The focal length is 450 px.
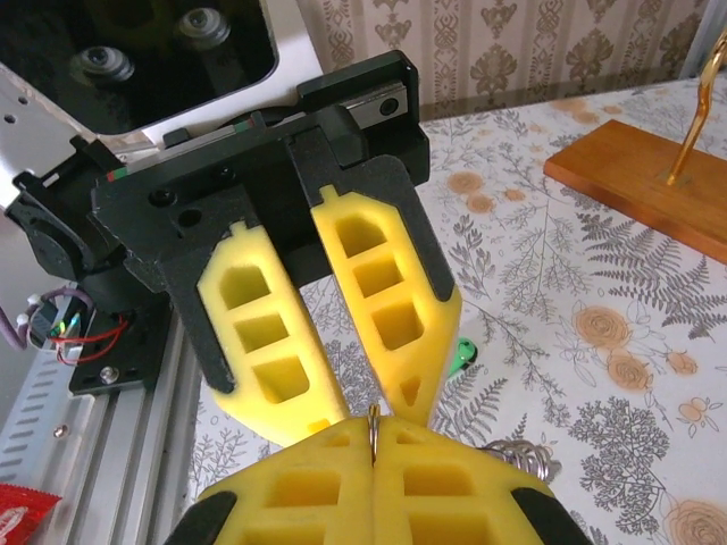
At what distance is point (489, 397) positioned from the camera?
31.8 cm

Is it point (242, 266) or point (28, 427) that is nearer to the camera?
point (242, 266)

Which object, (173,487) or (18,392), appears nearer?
(173,487)

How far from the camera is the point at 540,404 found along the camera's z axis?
31.0 centimetres

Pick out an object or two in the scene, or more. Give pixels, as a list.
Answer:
- thin metal keyring [373, 422]
- green-headed key [459, 357]

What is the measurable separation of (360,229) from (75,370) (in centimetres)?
35.5

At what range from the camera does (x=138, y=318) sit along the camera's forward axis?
0.394 metres

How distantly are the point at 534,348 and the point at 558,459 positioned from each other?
8.5 centimetres

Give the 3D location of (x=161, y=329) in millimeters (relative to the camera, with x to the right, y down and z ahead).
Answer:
(-180, 51, 387)

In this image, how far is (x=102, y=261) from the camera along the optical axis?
0.335 m

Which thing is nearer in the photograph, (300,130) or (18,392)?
(300,130)

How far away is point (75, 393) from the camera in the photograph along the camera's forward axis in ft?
1.152

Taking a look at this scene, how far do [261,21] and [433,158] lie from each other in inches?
18.19

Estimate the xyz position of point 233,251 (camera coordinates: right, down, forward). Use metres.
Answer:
(-0.033, -0.005, 0.110)

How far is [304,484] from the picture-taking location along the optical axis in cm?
7.2

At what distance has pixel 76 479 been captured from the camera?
0.310 meters

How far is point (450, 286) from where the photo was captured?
0.107 metres

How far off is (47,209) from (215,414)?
0.185 m
